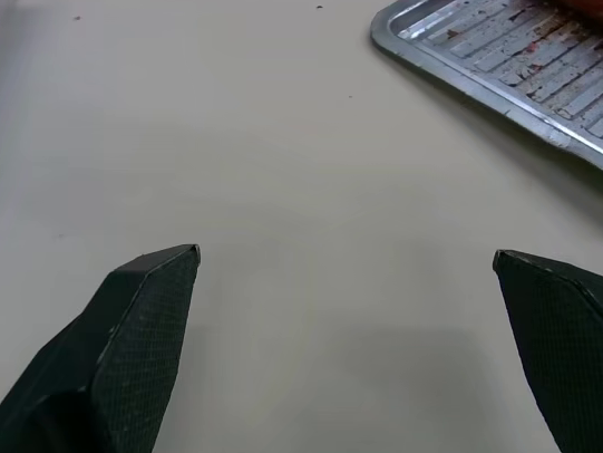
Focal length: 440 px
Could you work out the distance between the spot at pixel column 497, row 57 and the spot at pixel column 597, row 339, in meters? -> 0.151 meters
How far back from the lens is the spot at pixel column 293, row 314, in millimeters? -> 123 millimeters
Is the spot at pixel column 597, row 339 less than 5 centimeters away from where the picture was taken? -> no
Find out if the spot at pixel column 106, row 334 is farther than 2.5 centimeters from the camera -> yes
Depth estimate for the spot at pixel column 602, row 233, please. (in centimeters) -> 13.3 centimeters
